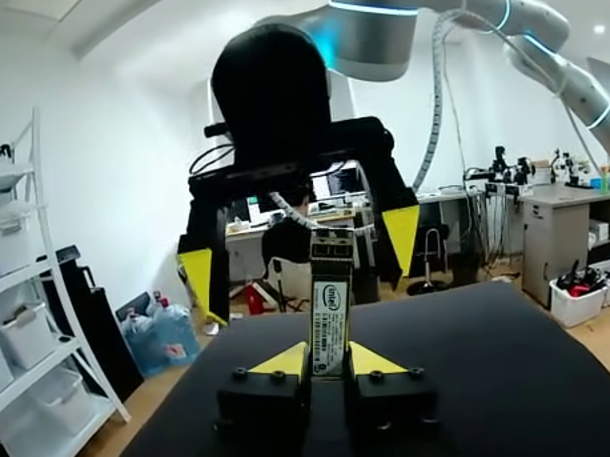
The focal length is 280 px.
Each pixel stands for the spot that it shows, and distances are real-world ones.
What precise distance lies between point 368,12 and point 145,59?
2959mm

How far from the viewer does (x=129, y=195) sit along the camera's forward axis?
7.125 feet

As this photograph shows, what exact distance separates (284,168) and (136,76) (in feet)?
10.27

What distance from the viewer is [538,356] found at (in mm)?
272

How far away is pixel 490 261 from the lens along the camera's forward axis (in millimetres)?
2250

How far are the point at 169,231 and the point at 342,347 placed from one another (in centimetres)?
288.7

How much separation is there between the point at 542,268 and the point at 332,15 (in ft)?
6.54

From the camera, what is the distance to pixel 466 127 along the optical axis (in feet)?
8.21

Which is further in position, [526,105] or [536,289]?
[526,105]

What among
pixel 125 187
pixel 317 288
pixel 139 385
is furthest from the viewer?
pixel 125 187

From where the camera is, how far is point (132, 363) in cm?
147.2

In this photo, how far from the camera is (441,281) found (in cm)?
222.5

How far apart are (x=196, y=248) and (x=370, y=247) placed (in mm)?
2426

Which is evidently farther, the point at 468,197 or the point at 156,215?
the point at 156,215

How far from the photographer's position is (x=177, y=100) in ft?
9.49

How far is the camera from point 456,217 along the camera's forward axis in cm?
248.2

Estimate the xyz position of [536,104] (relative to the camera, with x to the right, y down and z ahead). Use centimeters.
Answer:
(257.9, -146.3, 213.9)

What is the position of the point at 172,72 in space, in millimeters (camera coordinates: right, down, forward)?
(-1530, -1767, 2571)

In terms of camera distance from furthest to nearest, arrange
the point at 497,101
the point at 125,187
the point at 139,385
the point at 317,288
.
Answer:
the point at 497,101, the point at 125,187, the point at 139,385, the point at 317,288

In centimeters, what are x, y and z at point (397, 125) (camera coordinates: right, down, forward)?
(96.2, -109.7, 271.6)

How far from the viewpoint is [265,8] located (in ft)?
6.79

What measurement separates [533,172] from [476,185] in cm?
62.1
